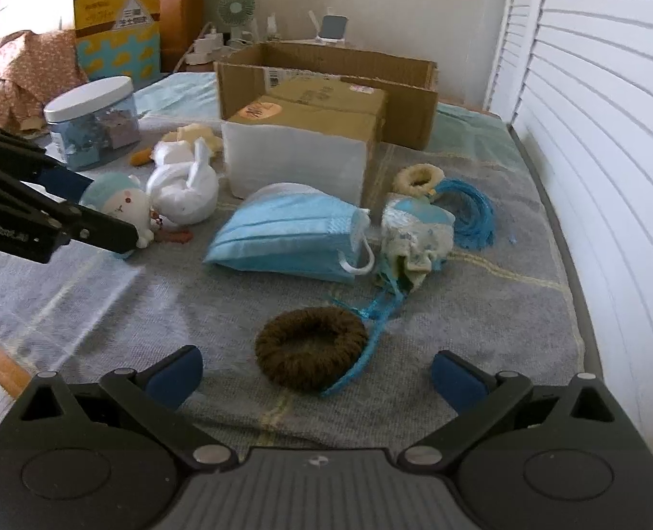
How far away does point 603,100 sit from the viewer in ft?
0.674

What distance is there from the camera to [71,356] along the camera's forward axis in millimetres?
145

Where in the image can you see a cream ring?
(420, 180)

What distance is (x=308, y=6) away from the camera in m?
0.857

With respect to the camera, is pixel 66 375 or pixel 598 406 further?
pixel 66 375

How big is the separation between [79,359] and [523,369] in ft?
0.737

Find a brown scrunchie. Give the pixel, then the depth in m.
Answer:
[312, 371], 0.139 m

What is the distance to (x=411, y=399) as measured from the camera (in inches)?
5.64

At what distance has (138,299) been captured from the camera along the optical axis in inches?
6.95

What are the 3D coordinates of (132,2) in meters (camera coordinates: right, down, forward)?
(-0.510, -0.701, 0.651)

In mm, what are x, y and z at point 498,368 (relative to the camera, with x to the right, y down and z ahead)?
(85, 51, 157)

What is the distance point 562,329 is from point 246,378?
17.9cm

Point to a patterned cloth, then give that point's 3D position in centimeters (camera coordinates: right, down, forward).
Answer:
(417,237), at (5.0, -1.5, 18.9)

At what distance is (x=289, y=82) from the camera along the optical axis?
0.288 m

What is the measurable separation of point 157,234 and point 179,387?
5.11 inches

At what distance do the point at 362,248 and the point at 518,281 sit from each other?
10.8 centimetres

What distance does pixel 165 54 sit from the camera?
0.829 m

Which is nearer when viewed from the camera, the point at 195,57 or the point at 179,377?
the point at 179,377

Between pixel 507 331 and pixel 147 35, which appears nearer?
pixel 507 331

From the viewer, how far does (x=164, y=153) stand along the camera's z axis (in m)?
0.234
